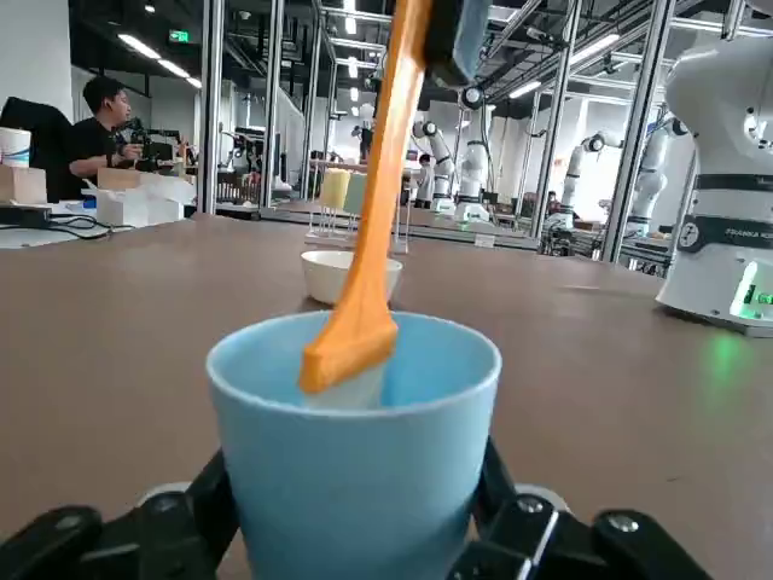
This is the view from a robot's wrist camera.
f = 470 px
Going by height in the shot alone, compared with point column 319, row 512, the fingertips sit higher.
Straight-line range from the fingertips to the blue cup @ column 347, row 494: 6.0 cm.
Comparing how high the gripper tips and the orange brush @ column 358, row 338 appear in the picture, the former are lower.
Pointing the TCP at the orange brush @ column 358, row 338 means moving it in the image up.
